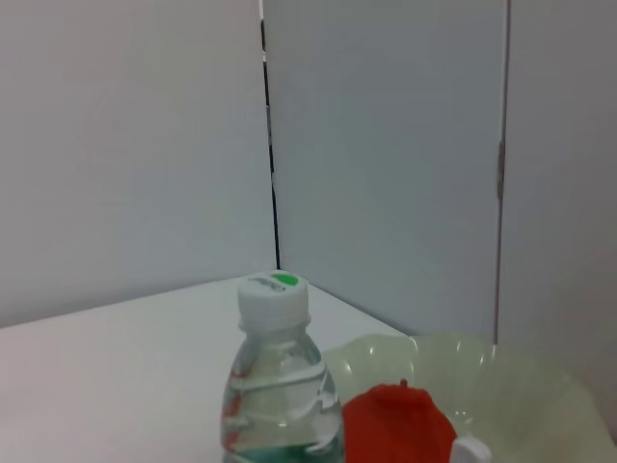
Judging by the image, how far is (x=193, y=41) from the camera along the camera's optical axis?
2.437 feet

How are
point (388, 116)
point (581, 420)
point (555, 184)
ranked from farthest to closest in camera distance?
point (388, 116) → point (555, 184) → point (581, 420)

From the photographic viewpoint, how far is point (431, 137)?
54.2cm

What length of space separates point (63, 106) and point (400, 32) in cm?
40.0

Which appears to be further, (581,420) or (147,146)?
(147,146)

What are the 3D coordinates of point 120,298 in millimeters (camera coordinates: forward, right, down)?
(769, -254, 86)

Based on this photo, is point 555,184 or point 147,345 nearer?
point 555,184

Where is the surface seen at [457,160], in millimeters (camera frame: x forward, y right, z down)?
(518, 126, -64)

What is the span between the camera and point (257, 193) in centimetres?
83.0

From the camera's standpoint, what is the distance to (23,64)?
65.9cm

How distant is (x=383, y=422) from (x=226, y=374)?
231 mm

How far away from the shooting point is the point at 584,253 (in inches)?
16.79

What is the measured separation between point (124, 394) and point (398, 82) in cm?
38.5

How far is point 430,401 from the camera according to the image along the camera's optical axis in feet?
1.224

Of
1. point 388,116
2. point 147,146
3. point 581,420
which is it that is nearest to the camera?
point 581,420

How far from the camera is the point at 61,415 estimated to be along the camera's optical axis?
493 mm

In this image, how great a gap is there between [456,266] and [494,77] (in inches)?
6.80

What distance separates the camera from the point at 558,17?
1.350ft

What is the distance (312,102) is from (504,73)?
0.295 metres

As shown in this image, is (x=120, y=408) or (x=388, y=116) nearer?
(x=120, y=408)

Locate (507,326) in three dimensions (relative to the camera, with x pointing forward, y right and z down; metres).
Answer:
(0.502, 0.164, 0.080)

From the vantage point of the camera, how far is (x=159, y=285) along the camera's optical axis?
78.9cm

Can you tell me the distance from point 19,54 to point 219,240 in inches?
12.92
